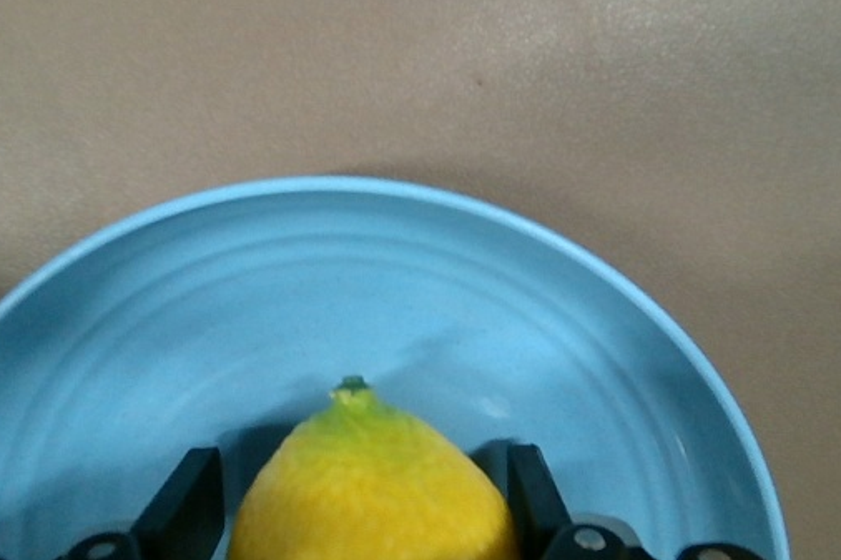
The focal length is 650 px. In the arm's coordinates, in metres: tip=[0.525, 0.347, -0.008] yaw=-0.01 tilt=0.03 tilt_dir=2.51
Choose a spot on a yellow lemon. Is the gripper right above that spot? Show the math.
Yellow lemon: at (371, 529)
Going straight down, the gripper lands at: (365, 466)
Gap right in the image ≈ 0.006 m
Gap up in the image ≈ 0.013 m, ignoring height (the point only appears below the landing spot because of the viewpoint)
Image right, in the arm's axes = (cos(yaw), sin(yaw)) = (cos(-0.01), sin(-0.01)) = (1.000, -0.010)
Image up, in the arm's axes = (-sin(yaw), cos(yaw)) = (0.010, 1.000)
Move = gap right × image right + gap up × image up = 0.006 × (1.000, -0.010) + 0.013 × (0.010, 1.000) = (0.006, 0.013) m
Target = tip + move = (0.525, 0.347) + (0.006, 0.013) = (0.531, 0.360) m
Length of the move = √(0.006² + 0.013²) = 0.014 m
Lined up (within 0.02 m)? 0.014 < 0.02, so yes
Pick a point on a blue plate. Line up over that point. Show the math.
Blue plate: at (371, 280)
Going straight down, the gripper lands at: (365, 466)
Gap right in the image ≈ 0.003 m
Gap up in the image ≈ 0.050 m
Image right, in the arm's axes = (cos(yaw), sin(yaw)) = (cos(-0.01), sin(-0.01)) = (1.000, -0.010)
Image up, in the arm's axes = (-sin(yaw), cos(yaw)) = (0.010, 1.000)
Move = gap right × image right + gap up × image up = 0.003 × (1.000, -0.010) + 0.050 × (0.010, 1.000) = (0.004, 0.050) m
Target = tip + move = (0.525, 0.347) + (0.004, 0.050) = (0.529, 0.397) m
Length of the move = √(0.004² + 0.050²) = 0.050 m
Already lined up (within 0.02 m)? 0.050 ≥ 0.02, so no
